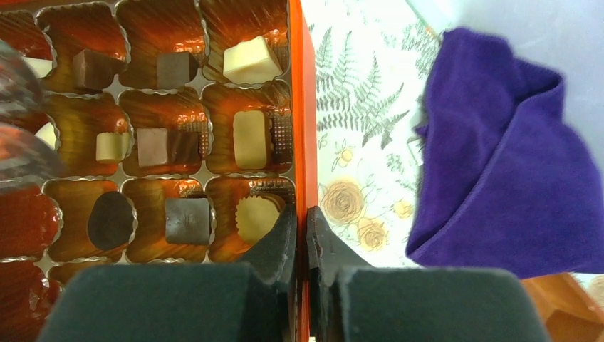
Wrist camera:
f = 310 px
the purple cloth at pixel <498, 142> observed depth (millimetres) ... 270
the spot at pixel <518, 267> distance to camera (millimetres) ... 246
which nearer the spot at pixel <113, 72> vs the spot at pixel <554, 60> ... spot at pixel <113, 72>
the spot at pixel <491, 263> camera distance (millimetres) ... 251
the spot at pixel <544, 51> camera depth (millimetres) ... 275
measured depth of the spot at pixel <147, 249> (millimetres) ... 168
